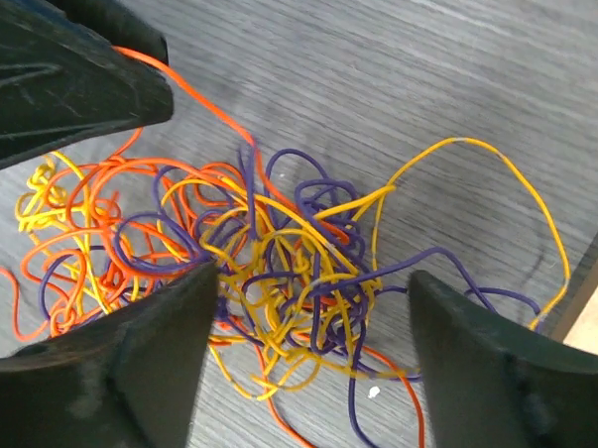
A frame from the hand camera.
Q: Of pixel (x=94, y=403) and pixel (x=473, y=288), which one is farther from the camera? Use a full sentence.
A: Between pixel (x=473, y=288) and pixel (x=94, y=403), the object deeper in the scene is pixel (x=473, y=288).
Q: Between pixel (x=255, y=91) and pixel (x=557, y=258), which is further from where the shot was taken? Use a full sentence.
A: Checking pixel (x=557, y=258) against pixel (x=255, y=91), the farther from the camera turns out to be pixel (x=255, y=91).
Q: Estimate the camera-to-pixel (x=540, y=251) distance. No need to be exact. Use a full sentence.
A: The range from the camera to pixel (x=540, y=251) is 15 cm.
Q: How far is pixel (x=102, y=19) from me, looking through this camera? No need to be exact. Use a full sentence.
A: The estimated depth of pixel (x=102, y=19) from the camera is 13 cm.
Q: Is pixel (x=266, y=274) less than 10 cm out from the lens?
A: No
